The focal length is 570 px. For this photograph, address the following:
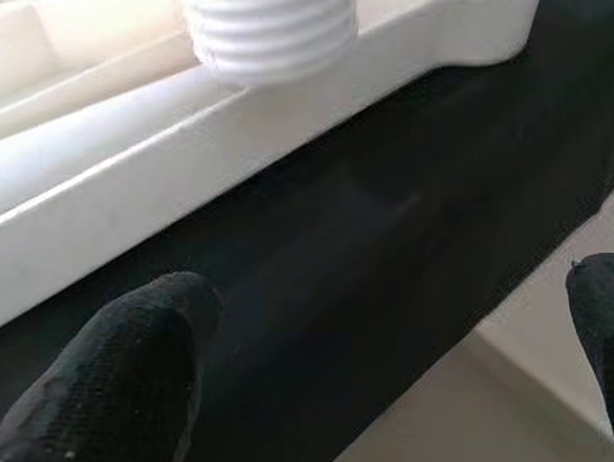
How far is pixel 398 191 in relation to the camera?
210mm

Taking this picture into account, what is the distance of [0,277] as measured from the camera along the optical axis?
0.533ft

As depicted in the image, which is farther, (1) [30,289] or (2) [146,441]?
(1) [30,289]

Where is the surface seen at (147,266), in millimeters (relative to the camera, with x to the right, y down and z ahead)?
(-51, 11, 190)

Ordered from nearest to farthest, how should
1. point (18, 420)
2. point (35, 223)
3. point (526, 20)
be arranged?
point (18, 420) → point (35, 223) → point (526, 20)

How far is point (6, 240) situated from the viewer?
15.6cm

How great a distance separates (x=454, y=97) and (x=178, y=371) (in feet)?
0.641

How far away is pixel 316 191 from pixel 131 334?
13.8 cm

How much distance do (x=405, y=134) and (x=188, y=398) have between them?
168 millimetres

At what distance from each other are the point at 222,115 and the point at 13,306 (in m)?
0.082

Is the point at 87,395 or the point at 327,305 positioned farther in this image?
the point at 327,305

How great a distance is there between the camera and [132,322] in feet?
0.263

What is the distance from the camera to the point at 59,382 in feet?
0.229

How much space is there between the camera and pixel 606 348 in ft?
0.271

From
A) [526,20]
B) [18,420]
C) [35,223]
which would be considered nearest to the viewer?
[18,420]

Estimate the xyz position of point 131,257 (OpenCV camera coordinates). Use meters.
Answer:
(-0.057, 0.009, 0.193)

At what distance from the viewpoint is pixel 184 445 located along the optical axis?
86mm

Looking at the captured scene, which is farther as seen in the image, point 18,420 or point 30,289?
point 30,289

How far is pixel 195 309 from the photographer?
9.5 centimetres

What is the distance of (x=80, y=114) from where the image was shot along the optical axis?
0.566 ft

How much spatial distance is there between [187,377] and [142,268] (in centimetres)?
10.8

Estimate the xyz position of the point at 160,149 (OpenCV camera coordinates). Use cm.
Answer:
(-4.2, -2.3, 16.7)
